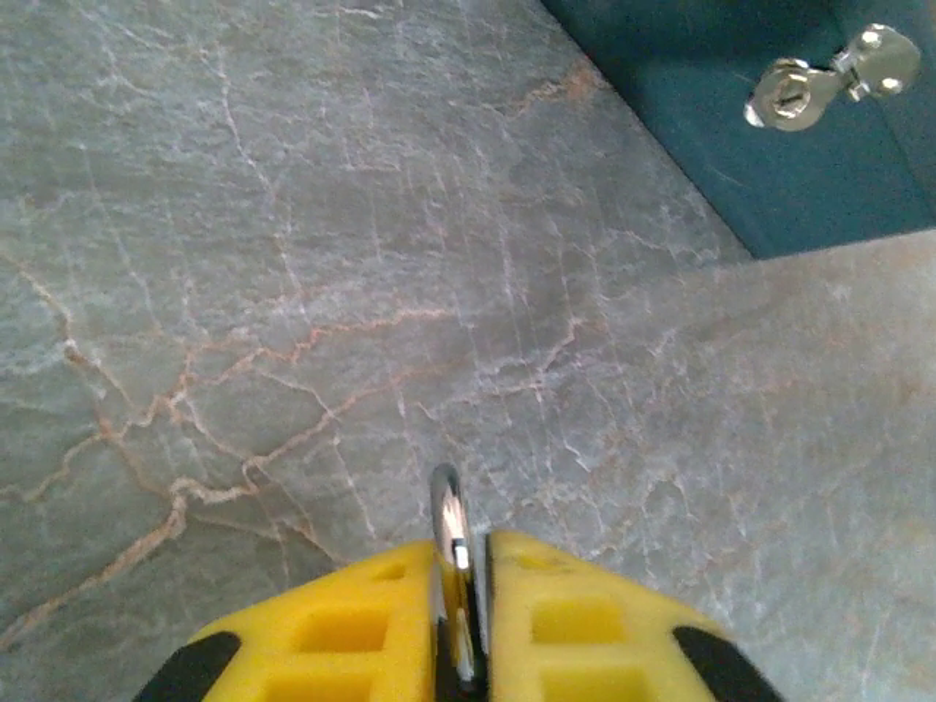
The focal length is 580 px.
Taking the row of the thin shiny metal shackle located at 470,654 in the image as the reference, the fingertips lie above it.
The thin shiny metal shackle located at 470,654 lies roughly 2.4 cm from the fingertips.
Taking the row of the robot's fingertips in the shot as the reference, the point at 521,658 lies below it.
